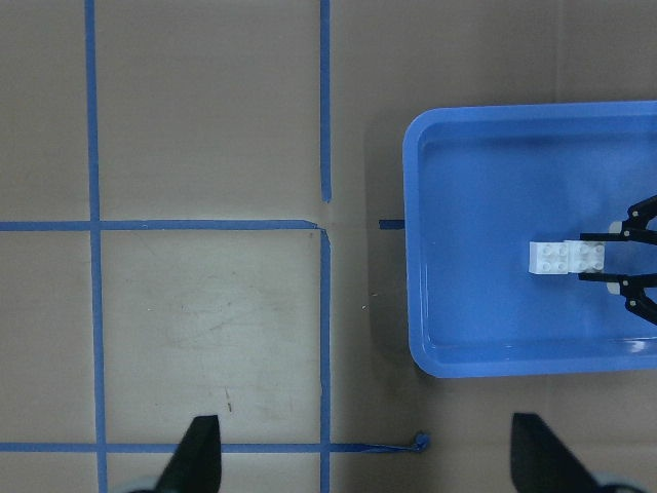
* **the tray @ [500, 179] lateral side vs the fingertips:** right
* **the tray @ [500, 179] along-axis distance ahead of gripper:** 35 cm
